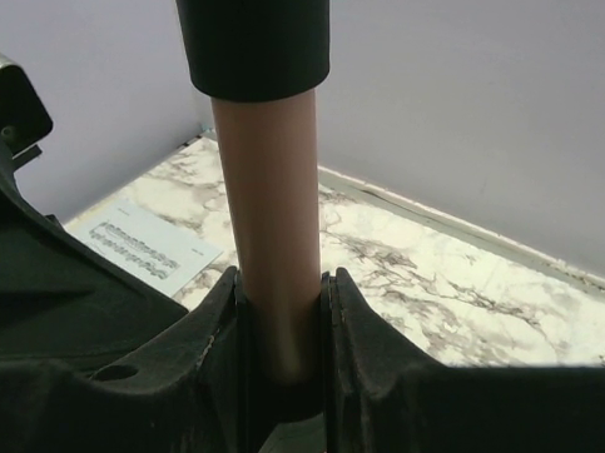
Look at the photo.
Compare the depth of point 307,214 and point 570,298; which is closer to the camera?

Point 307,214

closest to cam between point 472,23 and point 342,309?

Point 342,309

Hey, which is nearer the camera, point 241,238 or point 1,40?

Point 241,238

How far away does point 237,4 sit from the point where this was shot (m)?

0.070 meters

